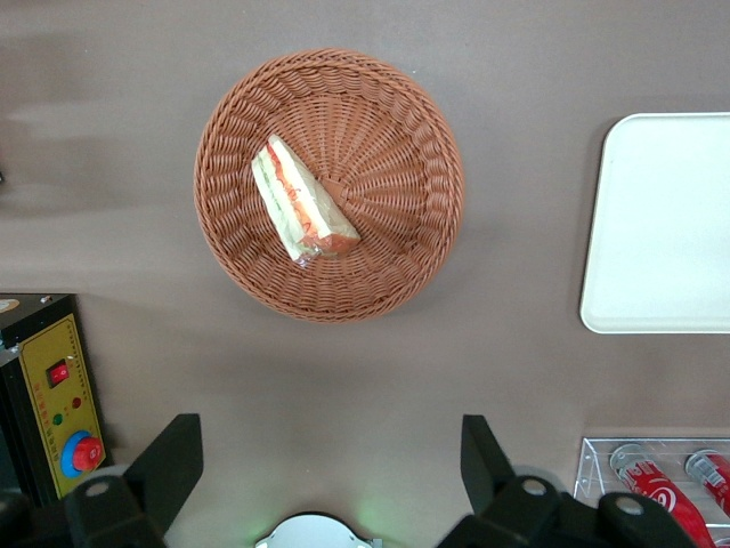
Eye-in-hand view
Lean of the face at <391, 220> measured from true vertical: 85 deg
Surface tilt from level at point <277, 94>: 51 deg
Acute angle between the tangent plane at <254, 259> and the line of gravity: 40 deg
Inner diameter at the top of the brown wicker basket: 0.273 metres
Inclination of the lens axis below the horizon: 73 deg
